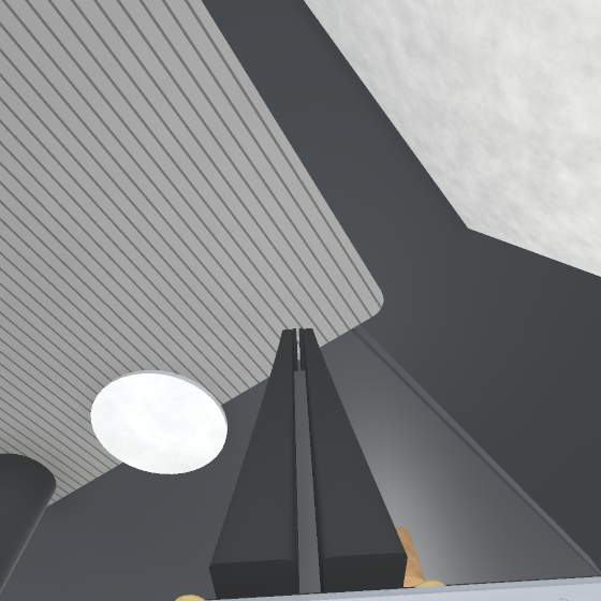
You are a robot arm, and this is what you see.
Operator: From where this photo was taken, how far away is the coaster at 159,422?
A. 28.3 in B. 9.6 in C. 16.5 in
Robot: B
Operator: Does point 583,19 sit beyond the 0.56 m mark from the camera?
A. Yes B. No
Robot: B
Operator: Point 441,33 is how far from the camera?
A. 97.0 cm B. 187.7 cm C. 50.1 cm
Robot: C
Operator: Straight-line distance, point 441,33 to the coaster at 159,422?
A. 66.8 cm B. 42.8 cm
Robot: A
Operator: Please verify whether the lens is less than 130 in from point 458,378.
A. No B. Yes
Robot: B
